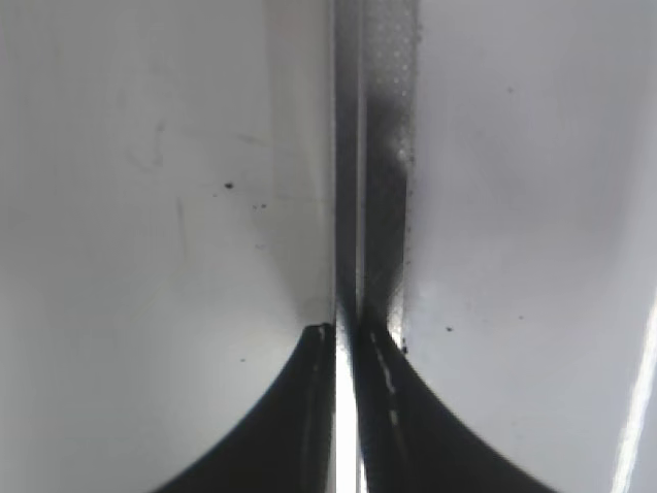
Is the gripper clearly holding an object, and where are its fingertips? No object is clearly held; the dark fingertips appear close together over the central strip.
How far is the surface at (614,346) from where the picture was taken? Report lengths in cm. 12.0 cm
Less than 5.7 cm from the camera: is that where the spot at (385,154) is? Write 1 for yes and 0 for no. 0
Which has the lower depth value, the surface at (148,441) or the surface at (589,77)? the surface at (589,77)
what is distance between the surface at (426,228) and the spot at (385,154)
Report lengths in cm. 1.9 cm
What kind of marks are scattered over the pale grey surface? Small dark specks
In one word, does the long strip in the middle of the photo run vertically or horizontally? Vertically
